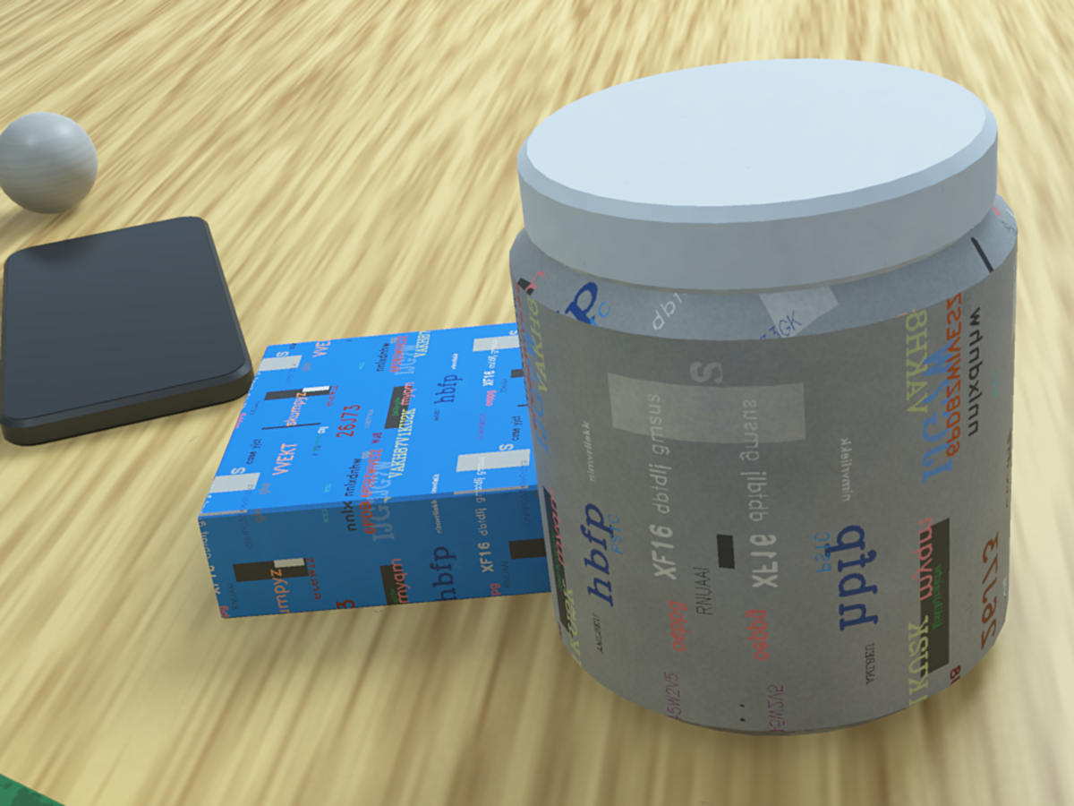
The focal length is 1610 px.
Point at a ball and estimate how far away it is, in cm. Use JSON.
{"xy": [46, 162], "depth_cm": 57.8}
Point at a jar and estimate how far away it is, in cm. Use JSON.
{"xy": [771, 387], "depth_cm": 25.1}
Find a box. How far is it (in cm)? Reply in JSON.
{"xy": [379, 476], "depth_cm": 33.8}
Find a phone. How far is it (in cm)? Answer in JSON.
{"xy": [117, 332], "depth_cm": 47.1}
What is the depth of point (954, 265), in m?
0.257
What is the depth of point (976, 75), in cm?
62.3
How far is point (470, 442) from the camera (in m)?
0.347
